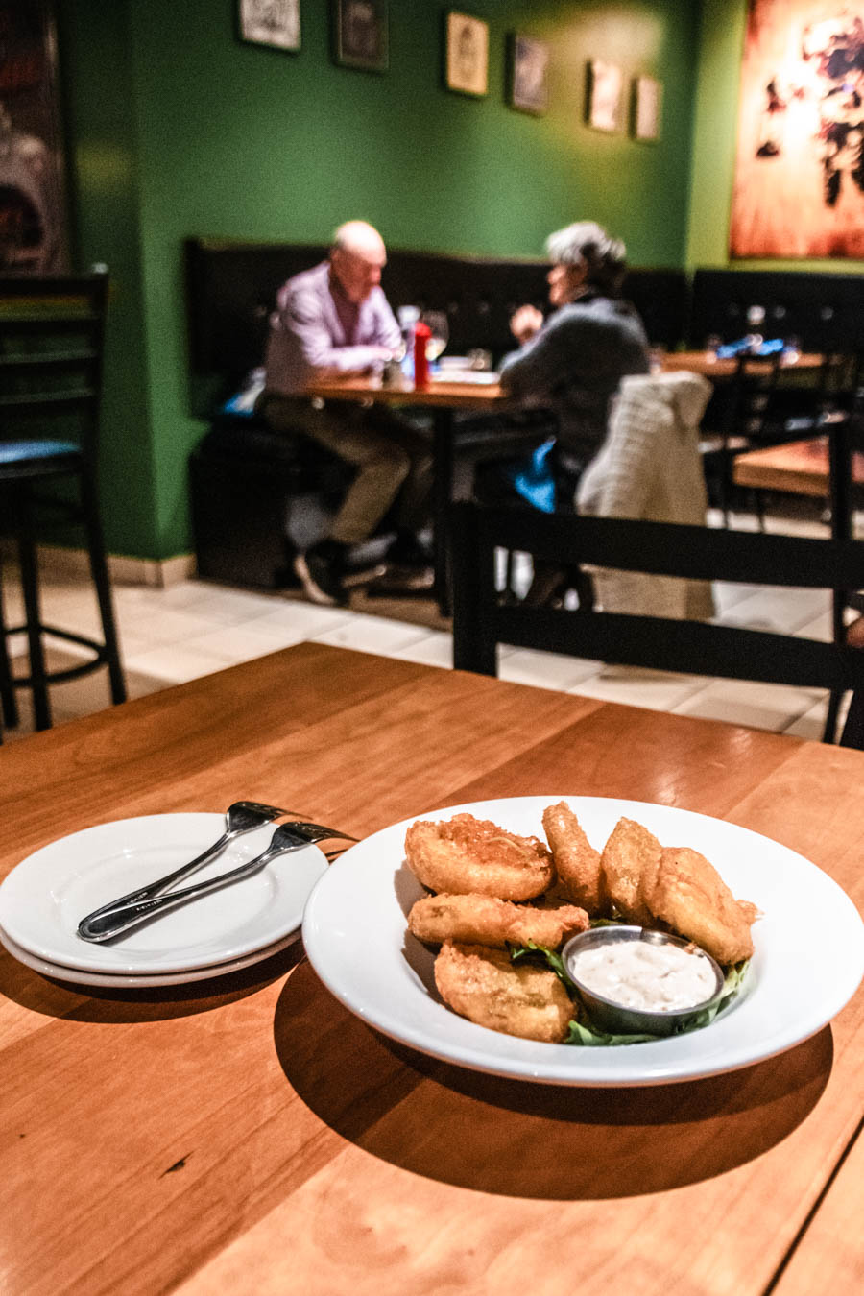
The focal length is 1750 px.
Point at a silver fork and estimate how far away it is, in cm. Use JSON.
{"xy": [163, 903], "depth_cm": 97.7}
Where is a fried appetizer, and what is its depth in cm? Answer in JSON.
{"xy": [492, 922], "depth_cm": 87.6}
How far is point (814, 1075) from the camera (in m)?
0.856
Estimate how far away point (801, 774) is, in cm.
119.3
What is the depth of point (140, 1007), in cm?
91.2
